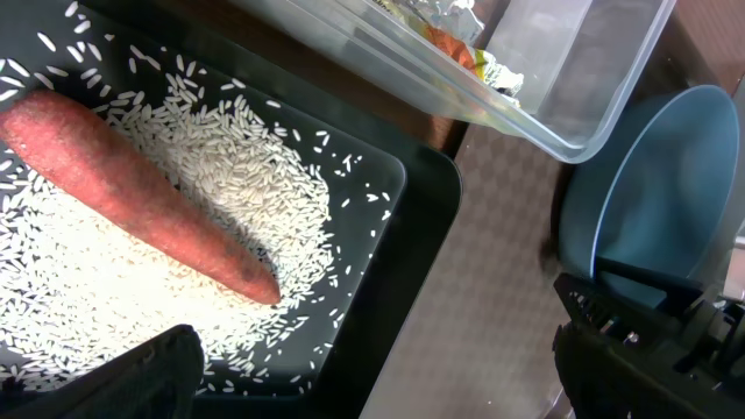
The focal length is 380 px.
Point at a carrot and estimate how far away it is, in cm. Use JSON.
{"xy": [65, 143], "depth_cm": 12.6}
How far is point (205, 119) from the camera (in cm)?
16.8
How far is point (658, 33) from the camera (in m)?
0.153
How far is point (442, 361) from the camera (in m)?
0.298
